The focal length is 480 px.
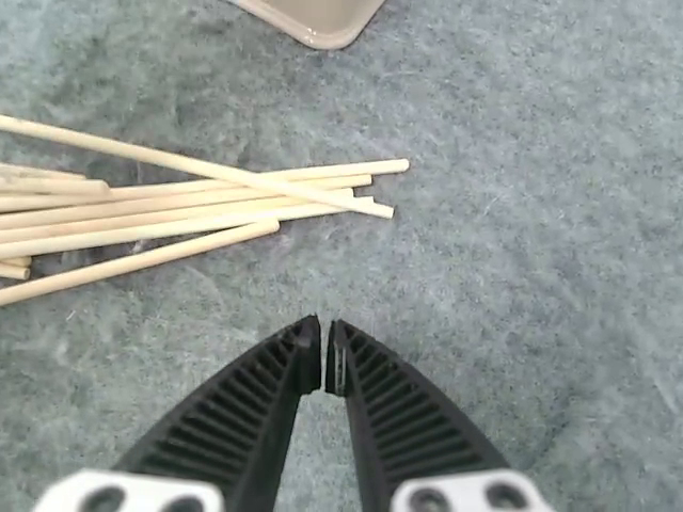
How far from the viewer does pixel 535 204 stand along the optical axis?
20.9cm

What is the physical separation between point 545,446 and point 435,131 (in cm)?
13.4

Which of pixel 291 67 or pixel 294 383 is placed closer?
pixel 294 383

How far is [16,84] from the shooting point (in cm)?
20.6

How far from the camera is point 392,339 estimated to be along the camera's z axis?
18.7 centimetres

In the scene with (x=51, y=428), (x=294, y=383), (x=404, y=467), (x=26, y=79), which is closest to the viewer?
(x=404, y=467)

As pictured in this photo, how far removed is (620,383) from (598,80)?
0.14m

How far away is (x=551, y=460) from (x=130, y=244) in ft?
0.58

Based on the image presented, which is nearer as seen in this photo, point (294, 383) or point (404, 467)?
point (404, 467)

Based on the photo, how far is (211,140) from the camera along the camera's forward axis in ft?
0.67

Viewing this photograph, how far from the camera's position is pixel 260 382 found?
0.11 metres

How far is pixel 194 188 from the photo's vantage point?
19.5 cm

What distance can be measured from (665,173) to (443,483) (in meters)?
0.21

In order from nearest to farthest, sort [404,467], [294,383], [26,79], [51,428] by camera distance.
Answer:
[404,467] < [294,383] < [51,428] < [26,79]

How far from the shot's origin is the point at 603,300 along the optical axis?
198 millimetres

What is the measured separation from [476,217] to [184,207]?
120 millimetres

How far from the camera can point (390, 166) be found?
206 millimetres

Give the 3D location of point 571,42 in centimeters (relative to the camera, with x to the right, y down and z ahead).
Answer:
(11.5, -10.3, 23.8)

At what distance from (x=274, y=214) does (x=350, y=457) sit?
0.10 meters

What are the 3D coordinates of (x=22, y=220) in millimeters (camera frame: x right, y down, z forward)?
(-116, -12, 180)

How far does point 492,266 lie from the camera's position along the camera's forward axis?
199 millimetres

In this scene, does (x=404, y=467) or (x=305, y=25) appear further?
(x=305, y=25)

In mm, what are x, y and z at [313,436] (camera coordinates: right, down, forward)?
(-8, 66, 174)
